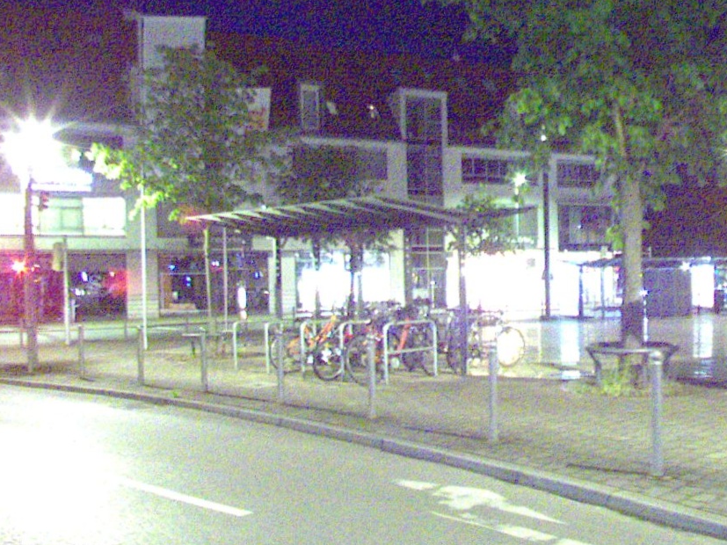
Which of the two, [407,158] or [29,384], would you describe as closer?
[29,384]

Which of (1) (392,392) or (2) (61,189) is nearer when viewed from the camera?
(1) (392,392)

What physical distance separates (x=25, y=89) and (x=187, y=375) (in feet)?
121

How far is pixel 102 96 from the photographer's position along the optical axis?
49286mm

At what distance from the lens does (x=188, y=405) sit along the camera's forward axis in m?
11.9

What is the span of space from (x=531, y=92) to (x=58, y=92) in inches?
1842

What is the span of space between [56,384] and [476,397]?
8.16 meters

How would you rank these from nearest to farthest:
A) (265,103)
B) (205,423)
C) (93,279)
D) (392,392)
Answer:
(205,423)
(392,392)
(265,103)
(93,279)

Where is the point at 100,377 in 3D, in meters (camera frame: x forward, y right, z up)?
(16.42, -4.62, -1.83)

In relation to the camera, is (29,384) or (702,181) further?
(29,384)

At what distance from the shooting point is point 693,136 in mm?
10426

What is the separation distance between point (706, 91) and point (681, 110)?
0.40m

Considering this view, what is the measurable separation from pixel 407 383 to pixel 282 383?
2.07m

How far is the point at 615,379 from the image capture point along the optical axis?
11.6m

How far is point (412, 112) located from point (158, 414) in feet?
164

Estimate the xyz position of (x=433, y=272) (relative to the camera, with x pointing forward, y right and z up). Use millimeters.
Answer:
(55830, 4588, -47)

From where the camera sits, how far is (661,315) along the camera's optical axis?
37.2 meters

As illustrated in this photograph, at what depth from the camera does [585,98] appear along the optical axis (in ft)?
34.2

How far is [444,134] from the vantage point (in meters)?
56.2

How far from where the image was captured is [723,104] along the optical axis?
9124mm

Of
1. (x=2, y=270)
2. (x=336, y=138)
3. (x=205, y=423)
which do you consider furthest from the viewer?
(x=336, y=138)

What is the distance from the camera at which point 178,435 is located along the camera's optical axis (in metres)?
9.91

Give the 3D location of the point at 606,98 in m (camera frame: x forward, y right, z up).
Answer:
(10.13, 2.88, 2.00)
